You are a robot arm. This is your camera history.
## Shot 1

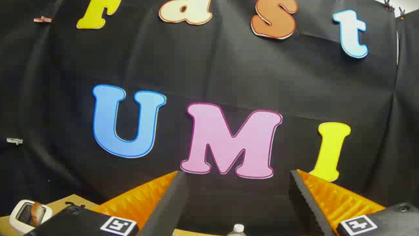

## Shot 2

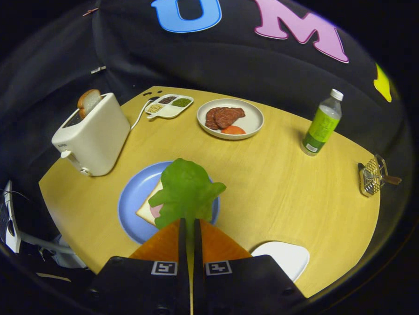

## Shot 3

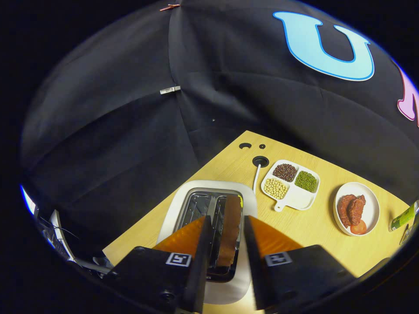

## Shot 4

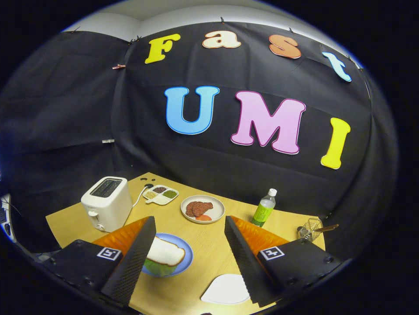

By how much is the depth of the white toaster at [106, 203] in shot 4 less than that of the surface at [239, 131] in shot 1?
17.3 inches.
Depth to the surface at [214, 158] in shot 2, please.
14.5 inches.
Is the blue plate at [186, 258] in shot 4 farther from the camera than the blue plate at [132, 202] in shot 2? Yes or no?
Yes.
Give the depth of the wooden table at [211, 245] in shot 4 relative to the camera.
16.2 inches.
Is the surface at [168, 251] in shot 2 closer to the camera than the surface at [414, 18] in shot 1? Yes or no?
Yes.
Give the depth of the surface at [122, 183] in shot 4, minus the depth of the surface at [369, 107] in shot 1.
-10.5 inches.
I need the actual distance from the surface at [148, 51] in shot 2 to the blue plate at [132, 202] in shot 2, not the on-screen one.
30.6 inches.
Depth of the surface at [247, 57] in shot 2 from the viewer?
17.2 inches.
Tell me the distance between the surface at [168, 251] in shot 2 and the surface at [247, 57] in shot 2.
24.9 inches.
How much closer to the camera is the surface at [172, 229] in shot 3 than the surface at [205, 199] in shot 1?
25.3 inches.
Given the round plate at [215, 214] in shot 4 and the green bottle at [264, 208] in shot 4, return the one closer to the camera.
The green bottle.
